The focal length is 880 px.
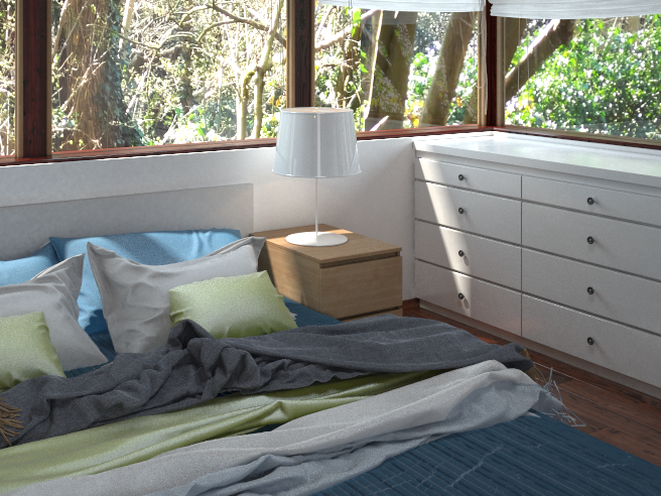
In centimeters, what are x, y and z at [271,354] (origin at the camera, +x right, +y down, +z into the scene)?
(-18, 31, 281)

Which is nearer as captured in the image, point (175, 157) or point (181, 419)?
point (181, 419)

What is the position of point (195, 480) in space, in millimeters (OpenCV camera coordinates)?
(-313, 521, 2185)

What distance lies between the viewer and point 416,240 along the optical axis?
4.79 meters

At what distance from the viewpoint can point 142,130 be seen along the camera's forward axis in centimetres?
396

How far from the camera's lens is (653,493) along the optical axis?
239cm

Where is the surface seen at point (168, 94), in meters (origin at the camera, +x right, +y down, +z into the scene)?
(-0.75, -0.70, 4.00)

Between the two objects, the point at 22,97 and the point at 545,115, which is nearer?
the point at 22,97

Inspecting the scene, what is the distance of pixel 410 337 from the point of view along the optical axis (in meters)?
3.07

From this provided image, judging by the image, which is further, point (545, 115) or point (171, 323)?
point (545, 115)

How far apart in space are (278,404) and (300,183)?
1.85 metres

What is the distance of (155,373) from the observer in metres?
2.68

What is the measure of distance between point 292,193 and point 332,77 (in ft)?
2.16

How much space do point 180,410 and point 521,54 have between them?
315 cm

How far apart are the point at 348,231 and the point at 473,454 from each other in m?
1.83

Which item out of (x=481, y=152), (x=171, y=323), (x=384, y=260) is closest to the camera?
(x=171, y=323)

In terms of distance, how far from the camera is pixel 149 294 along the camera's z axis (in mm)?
3295

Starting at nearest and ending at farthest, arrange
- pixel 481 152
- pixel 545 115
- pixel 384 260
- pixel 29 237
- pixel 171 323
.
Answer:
pixel 171 323, pixel 29 237, pixel 384 260, pixel 481 152, pixel 545 115

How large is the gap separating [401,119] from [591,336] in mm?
1532

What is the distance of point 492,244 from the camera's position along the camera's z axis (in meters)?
4.34

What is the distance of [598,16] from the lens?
435cm

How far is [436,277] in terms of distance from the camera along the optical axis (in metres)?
4.70

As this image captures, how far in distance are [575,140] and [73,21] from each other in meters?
2.59
